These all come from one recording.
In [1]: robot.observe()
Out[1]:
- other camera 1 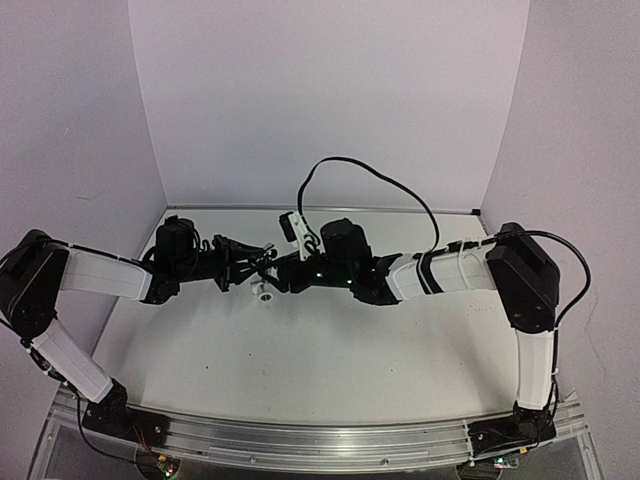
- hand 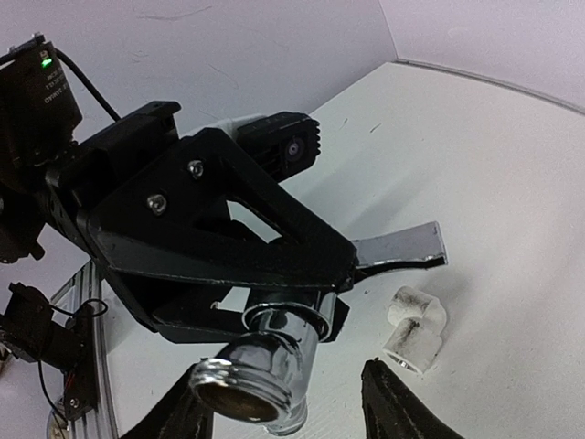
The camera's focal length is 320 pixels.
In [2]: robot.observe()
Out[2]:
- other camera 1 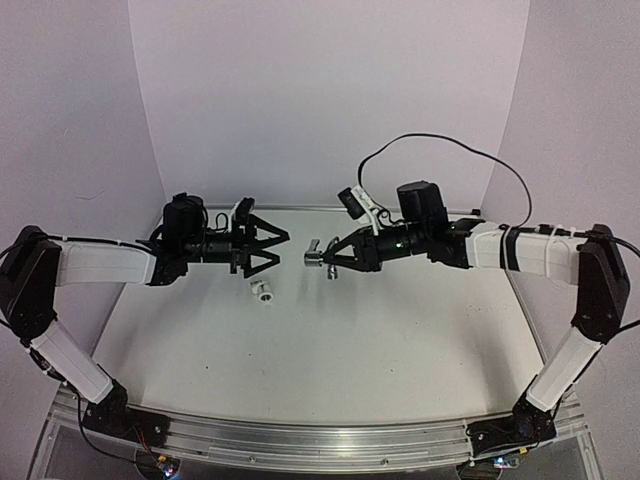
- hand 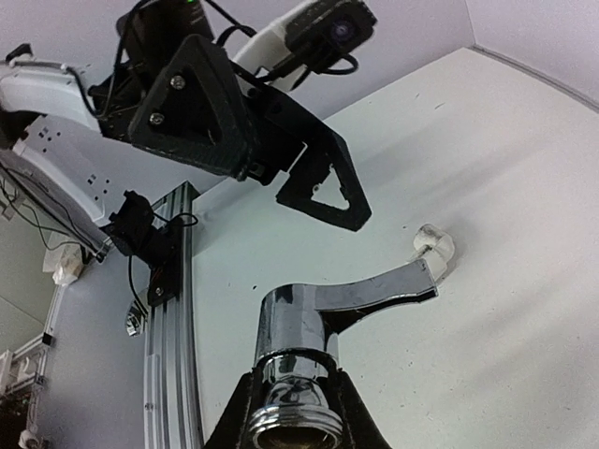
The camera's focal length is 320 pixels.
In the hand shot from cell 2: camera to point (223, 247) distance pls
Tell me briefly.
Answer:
Depth: 21 in.
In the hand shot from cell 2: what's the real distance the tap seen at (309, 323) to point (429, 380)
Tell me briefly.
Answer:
~9 in
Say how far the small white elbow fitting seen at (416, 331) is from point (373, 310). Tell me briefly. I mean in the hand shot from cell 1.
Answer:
Around 3 in, point to point.
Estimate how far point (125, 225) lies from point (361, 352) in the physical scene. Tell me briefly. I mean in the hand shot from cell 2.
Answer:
Looks like 15 in.
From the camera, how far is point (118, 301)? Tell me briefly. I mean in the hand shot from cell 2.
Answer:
That's 23 in.
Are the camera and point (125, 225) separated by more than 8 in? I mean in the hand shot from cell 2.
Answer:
Yes
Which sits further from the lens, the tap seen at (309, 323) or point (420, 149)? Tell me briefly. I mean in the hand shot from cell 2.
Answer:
Point (420, 149) is further.
